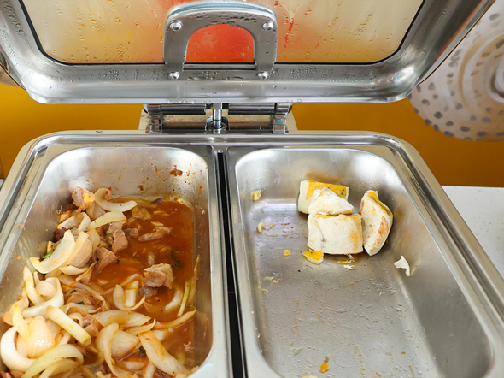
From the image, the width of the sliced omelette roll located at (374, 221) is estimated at 0.04 m.
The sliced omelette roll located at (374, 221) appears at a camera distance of 0.81 m.
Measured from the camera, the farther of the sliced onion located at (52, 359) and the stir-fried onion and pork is the stir-fried onion and pork.
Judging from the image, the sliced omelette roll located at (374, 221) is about 0.09 m long.
